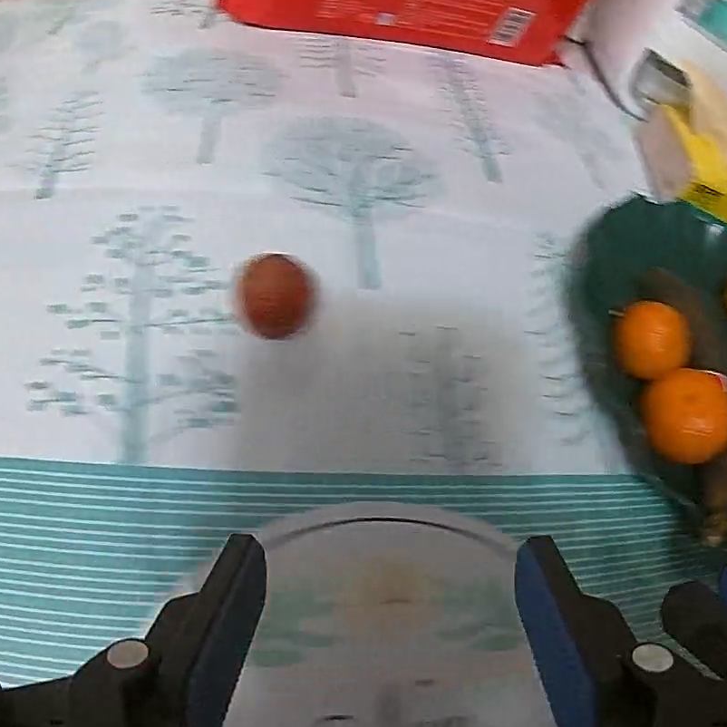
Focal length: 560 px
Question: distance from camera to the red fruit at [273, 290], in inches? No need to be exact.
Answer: Estimated at 8in.

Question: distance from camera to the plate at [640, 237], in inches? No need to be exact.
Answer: Estimated at 12in.

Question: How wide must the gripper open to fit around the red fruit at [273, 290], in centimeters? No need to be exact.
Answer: Somewhere near 3cm.

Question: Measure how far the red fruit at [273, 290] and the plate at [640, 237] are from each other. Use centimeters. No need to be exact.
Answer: Around 23cm.

